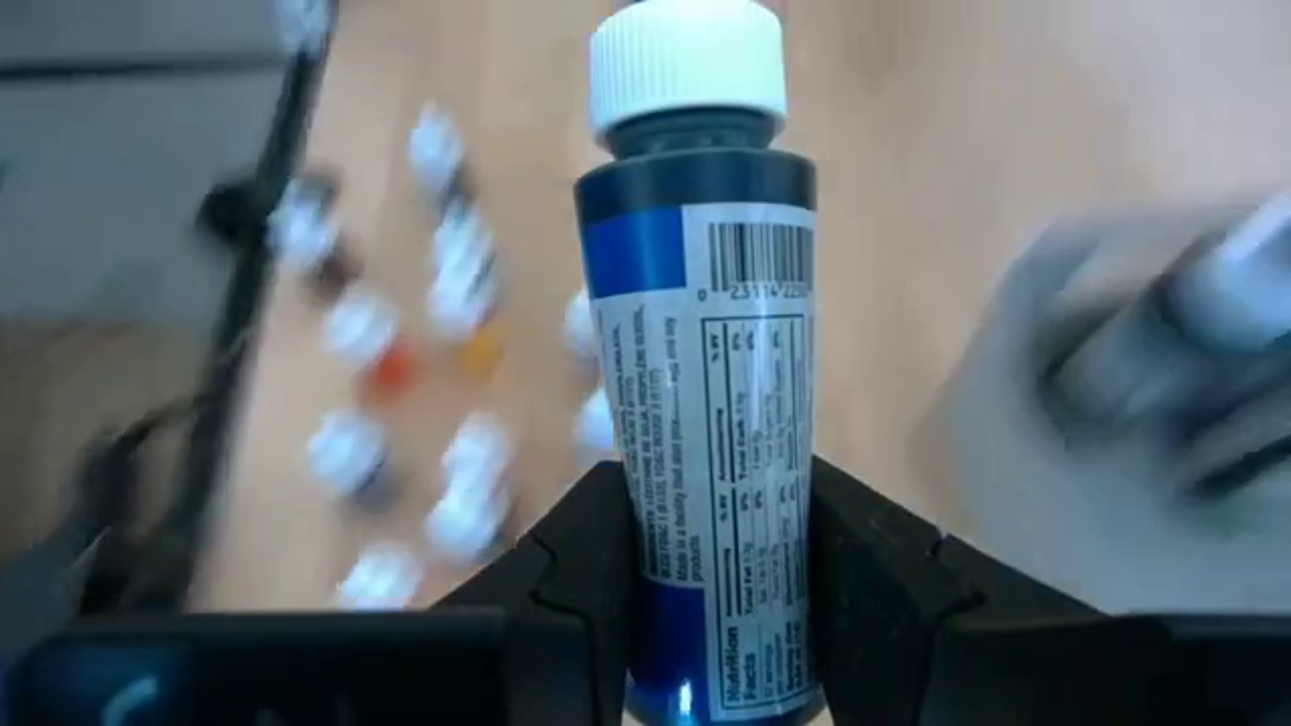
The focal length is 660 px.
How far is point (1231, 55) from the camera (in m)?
0.34
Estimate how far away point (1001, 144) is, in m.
0.31
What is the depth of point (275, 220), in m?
0.30
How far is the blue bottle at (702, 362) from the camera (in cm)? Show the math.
Physical size ≈ 2.7 cm
Endpoints: (599, 363), (811, 362)
Apparent size = √((811 - 599)² + (363 - 362)²) = 212 px
Distance = focal length · physical size / apparent size = 660 · 2.7 / 212 = 8.4 cm
